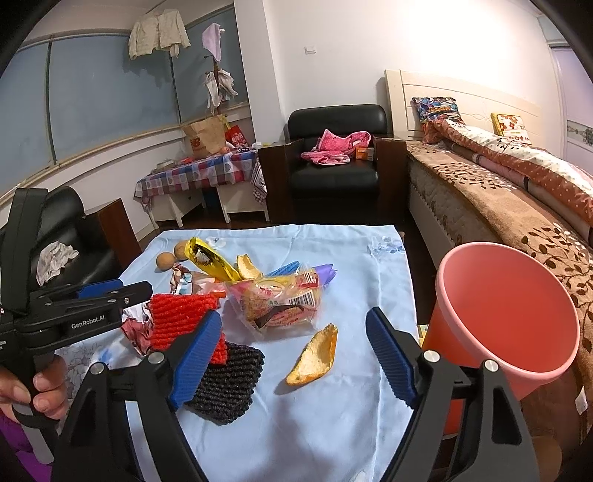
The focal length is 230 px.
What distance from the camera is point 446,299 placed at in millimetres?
175

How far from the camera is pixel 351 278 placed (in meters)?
0.28

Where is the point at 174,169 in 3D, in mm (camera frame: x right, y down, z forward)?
(-949, -648, 1537)

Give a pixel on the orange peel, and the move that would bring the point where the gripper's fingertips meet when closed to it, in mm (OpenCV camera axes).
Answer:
(315, 356), offset (18, 60, 67)

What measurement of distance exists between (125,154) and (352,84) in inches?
80.94

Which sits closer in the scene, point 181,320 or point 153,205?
point 181,320

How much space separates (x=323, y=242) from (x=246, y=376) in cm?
23.2

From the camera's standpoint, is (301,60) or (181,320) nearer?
(181,320)

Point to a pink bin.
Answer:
(504, 312)

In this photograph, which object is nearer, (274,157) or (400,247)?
(400,247)

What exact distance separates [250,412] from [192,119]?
8.608ft

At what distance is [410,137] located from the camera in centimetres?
146.5

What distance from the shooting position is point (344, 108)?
4.954 feet

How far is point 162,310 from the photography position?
0.20 meters

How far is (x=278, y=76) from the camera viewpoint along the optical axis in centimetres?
153.5

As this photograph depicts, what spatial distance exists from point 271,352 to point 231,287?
2.96 inches

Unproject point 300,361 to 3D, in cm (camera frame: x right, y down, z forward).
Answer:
(0.5, 9.9, 19.2)

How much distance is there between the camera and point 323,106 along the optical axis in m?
1.59

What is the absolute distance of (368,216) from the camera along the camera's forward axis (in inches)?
52.81
